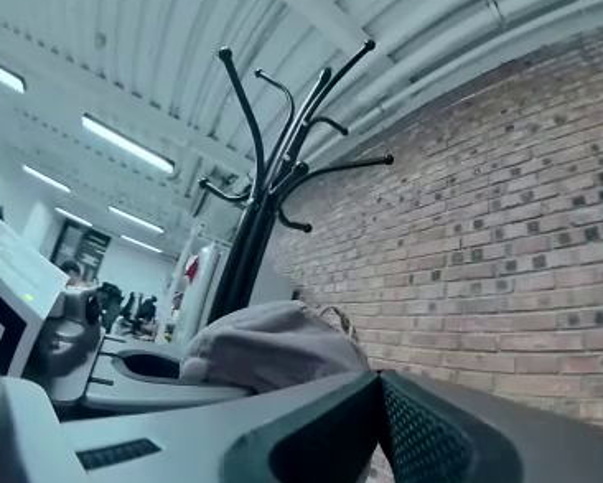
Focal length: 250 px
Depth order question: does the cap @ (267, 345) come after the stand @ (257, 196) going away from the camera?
No.
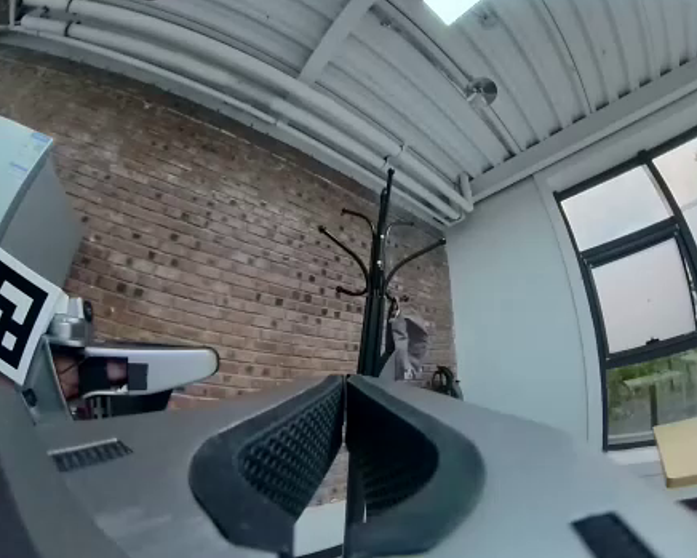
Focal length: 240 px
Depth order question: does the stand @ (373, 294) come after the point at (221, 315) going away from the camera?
No.
